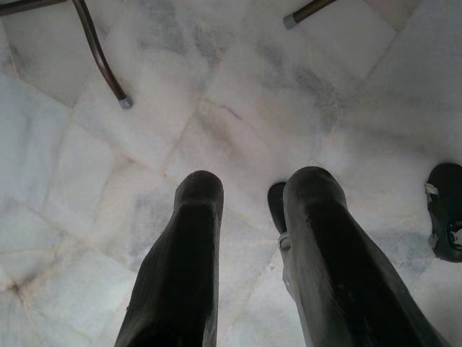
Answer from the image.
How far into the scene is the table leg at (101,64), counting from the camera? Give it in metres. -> Approximately 0.549 metres
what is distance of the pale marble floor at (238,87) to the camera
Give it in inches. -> Approximately 23.4 inches
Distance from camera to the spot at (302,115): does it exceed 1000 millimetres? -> No
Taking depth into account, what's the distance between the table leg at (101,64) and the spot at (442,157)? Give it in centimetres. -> Approximately 65.9 centimetres
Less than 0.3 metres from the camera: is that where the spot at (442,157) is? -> No
